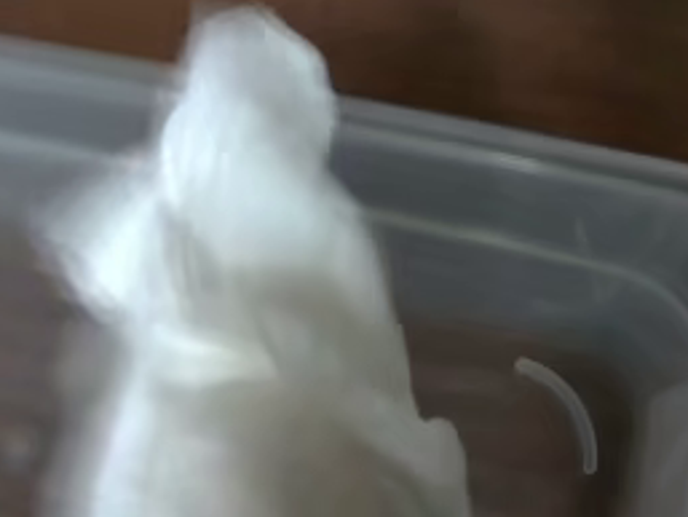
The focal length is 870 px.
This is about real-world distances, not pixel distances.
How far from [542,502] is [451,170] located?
10.4 centimetres

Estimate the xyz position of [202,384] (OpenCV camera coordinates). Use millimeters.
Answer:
(-17, 15, 104)

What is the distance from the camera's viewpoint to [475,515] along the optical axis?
8.00 inches

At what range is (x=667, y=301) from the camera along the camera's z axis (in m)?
0.137

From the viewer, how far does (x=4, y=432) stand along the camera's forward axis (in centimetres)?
22.9

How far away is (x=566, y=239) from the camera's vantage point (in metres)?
0.139

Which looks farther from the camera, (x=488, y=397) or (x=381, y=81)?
(x=381, y=81)

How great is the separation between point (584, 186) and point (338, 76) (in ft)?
0.437

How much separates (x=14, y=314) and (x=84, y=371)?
0.026 meters

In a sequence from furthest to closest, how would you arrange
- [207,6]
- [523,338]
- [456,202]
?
[207,6]
[523,338]
[456,202]

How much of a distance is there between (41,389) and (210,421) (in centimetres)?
14.5

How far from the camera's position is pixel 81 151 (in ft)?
0.602

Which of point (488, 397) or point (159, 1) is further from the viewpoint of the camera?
point (159, 1)

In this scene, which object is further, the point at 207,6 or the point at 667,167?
the point at 207,6

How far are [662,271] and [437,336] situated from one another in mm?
87

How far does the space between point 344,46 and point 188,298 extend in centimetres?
15.5

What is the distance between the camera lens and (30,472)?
0.737 ft

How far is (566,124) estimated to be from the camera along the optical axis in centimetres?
22.9

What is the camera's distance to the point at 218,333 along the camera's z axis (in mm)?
106

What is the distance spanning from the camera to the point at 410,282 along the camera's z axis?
0.625 feet

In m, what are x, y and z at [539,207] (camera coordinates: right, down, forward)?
(0.030, -0.008, 0.134)

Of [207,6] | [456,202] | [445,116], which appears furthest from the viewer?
[207,6]

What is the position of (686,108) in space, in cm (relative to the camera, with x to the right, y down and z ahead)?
(9.0, -3.9, 22.5)
